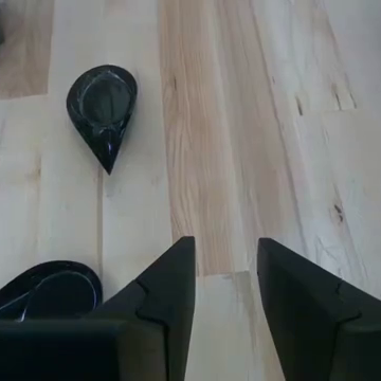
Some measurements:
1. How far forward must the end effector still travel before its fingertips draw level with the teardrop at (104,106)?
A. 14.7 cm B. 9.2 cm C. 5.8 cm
A.
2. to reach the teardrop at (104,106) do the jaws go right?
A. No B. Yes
A.
